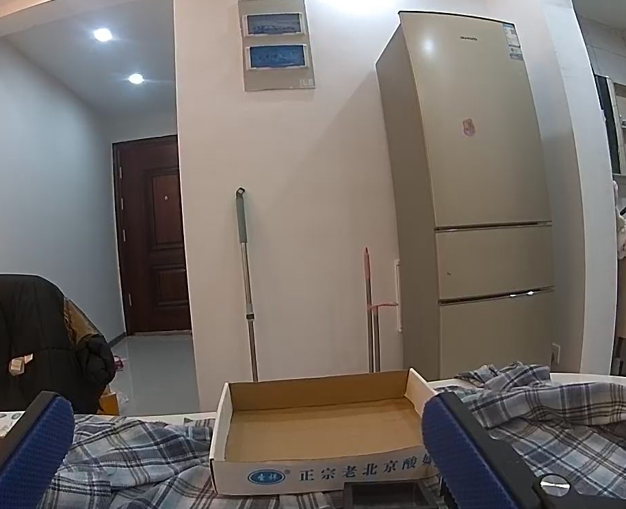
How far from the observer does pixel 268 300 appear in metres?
1.804

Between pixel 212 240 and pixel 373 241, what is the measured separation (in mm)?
703

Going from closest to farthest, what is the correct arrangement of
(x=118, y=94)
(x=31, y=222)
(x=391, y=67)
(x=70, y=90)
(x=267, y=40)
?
(x=391, y=67) → (x=267, y=40) → (x=31, y=222) → (x=70, y=90) → (x=118, y=94)

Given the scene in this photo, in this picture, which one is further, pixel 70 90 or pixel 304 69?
pixel 70 90

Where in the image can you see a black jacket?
(24, 338)

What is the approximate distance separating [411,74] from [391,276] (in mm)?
874

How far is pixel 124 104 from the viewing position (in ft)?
12.438

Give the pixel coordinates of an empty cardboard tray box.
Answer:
(318, 420)

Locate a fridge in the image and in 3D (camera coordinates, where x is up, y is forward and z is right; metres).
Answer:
(475, 193), at (0.215, 1.395, 0.577)

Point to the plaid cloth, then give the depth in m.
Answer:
(126, 502), 0.276 m

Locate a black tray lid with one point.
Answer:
(390,505)

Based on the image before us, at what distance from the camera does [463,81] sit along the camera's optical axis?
138.1 cm

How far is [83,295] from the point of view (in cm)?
323.1

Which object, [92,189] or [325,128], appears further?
[92,189]

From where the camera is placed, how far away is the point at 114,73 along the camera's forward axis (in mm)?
3019

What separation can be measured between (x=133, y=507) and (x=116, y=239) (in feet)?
14.500

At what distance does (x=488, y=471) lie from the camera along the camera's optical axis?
7.4 centimetres

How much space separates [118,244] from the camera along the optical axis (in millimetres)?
4211

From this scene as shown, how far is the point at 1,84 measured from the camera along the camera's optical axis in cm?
198.6

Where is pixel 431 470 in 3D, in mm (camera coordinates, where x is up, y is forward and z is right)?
(-194, 340, 115)

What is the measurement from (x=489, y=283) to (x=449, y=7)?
1498mm

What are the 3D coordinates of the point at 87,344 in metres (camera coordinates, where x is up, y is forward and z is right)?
(-0.325, 1.337, -0.808)
